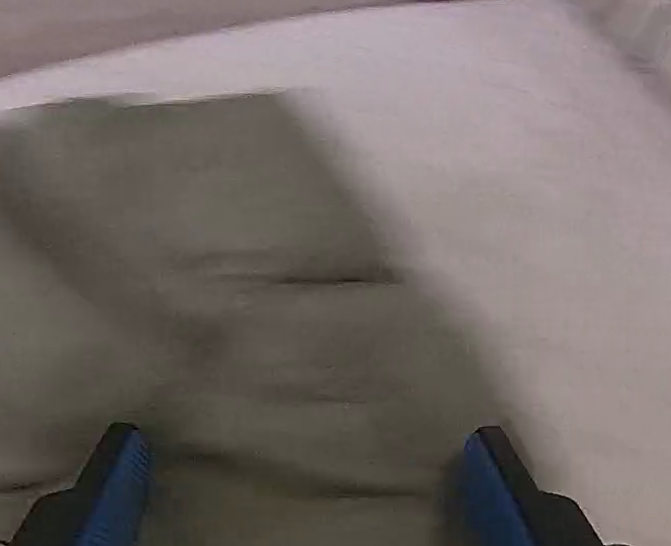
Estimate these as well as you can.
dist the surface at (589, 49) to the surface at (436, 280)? roughly 240 millimetres
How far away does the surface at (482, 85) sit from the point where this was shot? roughly 312 millimetres
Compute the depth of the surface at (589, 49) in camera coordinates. roughly 362 millimetres
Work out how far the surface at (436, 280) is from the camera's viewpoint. roughly 225 millimetres
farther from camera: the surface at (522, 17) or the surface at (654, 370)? the surface at (522, 17)
